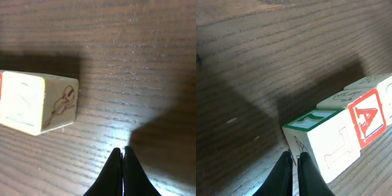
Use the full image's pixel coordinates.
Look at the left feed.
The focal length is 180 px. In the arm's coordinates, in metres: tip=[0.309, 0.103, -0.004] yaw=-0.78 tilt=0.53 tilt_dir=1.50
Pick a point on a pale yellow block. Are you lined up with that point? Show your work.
Pale yellow block: pixel (28, 106)
Spot straight below the gripper: (125, 155)
Offset right in the image ≈ -0.042 m
Offset up in the image ≈ 0.029 m
Image right, in the arm's axes = (cos(yaw), sin(yaw)) = (cos(-0.78), sin(-0.78)) = (0.711, -0.703)
Image up, in the arm's axes = (-sin(yaw), cos(yaw)) = (0.703, 0.711)
Move = offset right × image right + offset up × image up = -0.042 × (0.711, -0.703) + 0.029 × (0.703, 0.711) = (-0.009, 0.050) m
Goal = tip + move = (0.309, 0.103) + (-0.009, 0.050) = (0.300, 0.153) m
Length of the move = √((-0.009)² + 0.050²) = 0.051 m
Lined up (within 0.02 m)? 0.051 ≥ 0.02, so no
